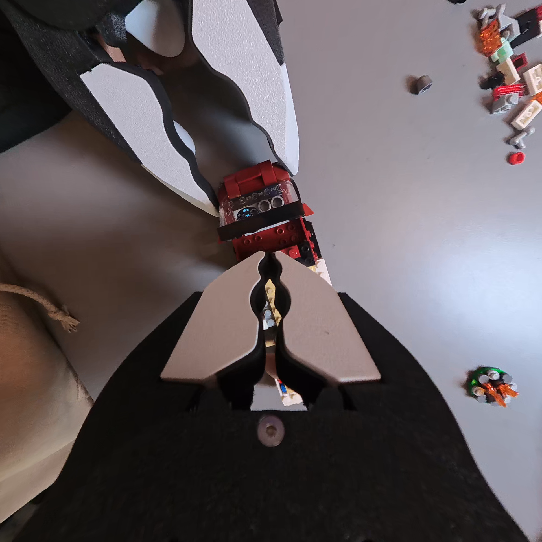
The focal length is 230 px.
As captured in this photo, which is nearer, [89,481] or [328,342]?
[89,481]

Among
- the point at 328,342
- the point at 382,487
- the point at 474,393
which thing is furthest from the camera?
the point at 474,393

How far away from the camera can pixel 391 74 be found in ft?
0.52

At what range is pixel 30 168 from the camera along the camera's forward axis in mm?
188

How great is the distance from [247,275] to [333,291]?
39 millimetres

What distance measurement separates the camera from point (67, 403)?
0.676 ft

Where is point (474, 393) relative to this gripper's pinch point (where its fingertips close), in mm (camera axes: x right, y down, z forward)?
(170, 110, 45)

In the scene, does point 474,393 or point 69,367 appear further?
point 69,367

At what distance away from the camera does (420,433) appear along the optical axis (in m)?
0.05

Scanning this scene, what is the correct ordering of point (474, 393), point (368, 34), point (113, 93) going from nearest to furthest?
point (113, 93) < point (368, 34) < point (474, 393)

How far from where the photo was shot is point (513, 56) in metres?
0.15

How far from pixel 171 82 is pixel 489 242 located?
0.27m

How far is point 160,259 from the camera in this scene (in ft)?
0.64

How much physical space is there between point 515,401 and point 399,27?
30.6 cm

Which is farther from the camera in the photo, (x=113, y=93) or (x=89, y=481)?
(x=113, y=93)

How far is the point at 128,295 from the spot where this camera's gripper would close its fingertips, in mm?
143

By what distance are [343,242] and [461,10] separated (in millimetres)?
167

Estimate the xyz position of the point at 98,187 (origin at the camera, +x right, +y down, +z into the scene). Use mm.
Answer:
(-142, -69, 187)

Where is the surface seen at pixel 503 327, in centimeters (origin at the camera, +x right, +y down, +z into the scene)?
(18.9, 4.6, 18.5)

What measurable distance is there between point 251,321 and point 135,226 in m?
0.16

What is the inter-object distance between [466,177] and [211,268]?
20.8 centimetres

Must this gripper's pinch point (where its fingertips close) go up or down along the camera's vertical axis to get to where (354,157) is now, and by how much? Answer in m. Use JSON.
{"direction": "up", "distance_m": 0.077}

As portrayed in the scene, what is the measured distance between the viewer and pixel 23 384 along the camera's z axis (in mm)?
176

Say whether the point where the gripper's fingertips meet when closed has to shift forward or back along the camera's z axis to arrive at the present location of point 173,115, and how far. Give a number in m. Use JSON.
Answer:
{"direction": "forward", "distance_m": 0.029}

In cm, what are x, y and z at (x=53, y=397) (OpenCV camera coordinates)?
(-18.6, 10.8, 19.4)

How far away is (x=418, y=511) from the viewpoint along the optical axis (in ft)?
0.13

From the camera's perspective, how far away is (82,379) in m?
0.22
